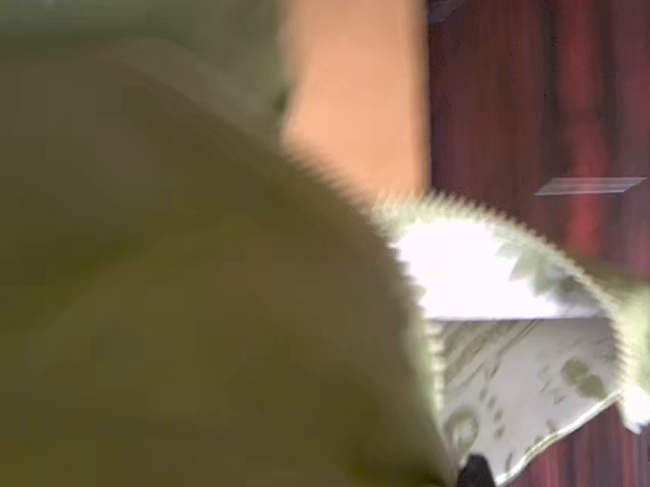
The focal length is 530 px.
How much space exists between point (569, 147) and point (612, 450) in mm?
363

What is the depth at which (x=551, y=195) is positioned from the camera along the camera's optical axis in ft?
2.02

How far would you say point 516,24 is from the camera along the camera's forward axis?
0.61m

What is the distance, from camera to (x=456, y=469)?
8.8 centimetres

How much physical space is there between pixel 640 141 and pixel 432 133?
0.27 metres

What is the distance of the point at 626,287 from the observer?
17.1 centimetres

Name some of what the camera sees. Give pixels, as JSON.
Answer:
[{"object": "jacket", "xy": [37, 320]}]

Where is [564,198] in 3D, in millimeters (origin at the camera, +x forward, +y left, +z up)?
(609, -299, 50)

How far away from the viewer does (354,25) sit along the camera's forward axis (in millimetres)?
541

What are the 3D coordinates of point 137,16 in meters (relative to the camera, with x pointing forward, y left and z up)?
(0.296, 0.094, 0.112)

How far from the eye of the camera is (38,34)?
27.4 cm

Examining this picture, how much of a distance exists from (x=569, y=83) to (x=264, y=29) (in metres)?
0.41

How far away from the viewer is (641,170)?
0.55m

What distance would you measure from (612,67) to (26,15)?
21.94 inches

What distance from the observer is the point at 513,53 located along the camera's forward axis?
61.9 cm
